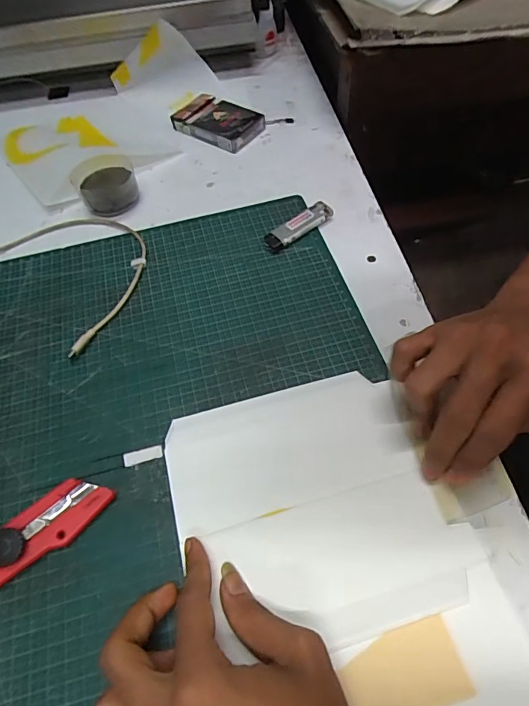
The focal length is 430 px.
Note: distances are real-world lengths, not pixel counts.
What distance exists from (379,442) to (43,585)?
0.233 m

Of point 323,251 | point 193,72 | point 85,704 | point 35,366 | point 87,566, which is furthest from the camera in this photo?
point 193,72

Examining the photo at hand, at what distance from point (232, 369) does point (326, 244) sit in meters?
0.161

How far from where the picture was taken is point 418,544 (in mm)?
261

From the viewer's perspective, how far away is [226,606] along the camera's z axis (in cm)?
23.8

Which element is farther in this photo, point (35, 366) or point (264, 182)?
point (264, 182)

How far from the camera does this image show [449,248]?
4.225 feet

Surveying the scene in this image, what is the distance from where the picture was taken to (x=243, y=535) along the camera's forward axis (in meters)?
0.270

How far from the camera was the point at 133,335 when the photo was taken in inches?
14.51

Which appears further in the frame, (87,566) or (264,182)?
(264,182)

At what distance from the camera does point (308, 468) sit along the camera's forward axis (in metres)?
0.290

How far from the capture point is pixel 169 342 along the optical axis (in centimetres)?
36.2

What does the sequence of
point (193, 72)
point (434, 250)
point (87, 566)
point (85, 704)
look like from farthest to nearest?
point (434, 250) → point (193, 72) → point (87, 566) → point (85, 704)

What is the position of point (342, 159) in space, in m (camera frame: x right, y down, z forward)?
(0.088, -0.217, 0.485)

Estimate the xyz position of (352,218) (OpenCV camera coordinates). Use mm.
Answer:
(88, -135, 433)

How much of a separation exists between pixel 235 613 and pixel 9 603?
145 mm

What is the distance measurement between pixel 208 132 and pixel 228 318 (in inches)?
11.07

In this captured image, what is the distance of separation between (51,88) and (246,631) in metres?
0.739

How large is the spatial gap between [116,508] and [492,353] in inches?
10.01

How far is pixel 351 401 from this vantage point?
0.316 m

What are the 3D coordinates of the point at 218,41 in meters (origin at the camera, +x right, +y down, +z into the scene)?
(-0.062, -0.422, 0.586)

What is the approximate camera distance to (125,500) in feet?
0.958

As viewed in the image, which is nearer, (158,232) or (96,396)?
(96,396)
